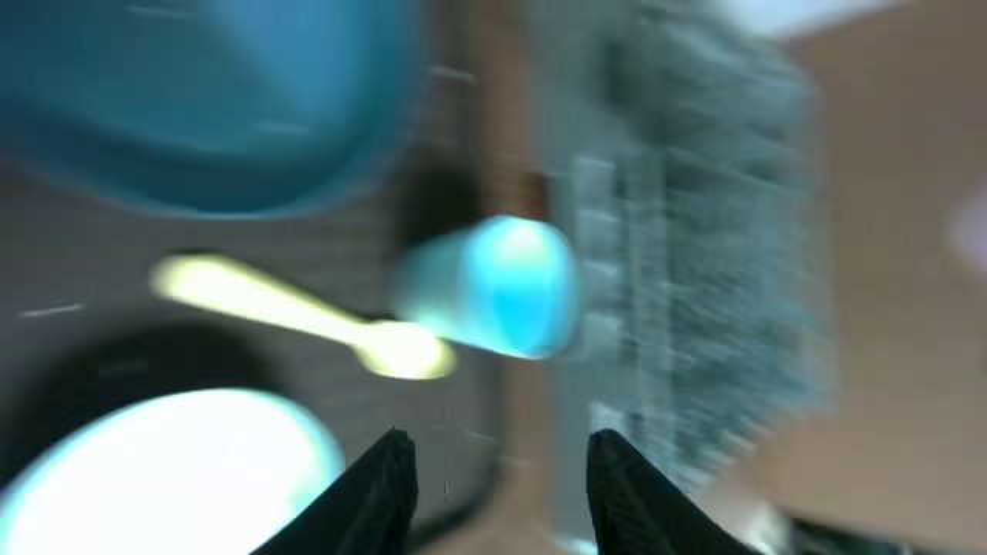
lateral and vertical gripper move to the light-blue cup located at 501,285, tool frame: right by 0.3 cm and down by 7.2 cm
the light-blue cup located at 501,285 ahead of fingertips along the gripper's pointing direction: 21.2 cm
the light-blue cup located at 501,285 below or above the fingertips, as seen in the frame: above
